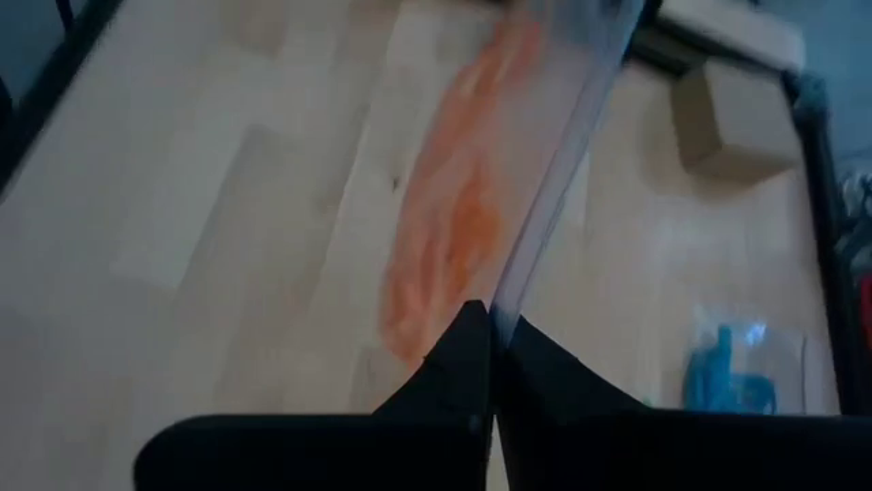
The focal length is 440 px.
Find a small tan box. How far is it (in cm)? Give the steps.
Location: (730, 109)
Edges: (724, 63), (745, 178)
Size in pixels = √((745 - 724)² + (178 - 63)²) = 117 px
Actual size ≈ 12.5 cm
Depth = focal length × actual size / size in pixels = 440 × 12.5 / 117 = 47.0 cm
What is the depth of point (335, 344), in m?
0.312
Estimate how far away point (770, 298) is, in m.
0.453
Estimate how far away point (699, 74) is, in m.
0.466
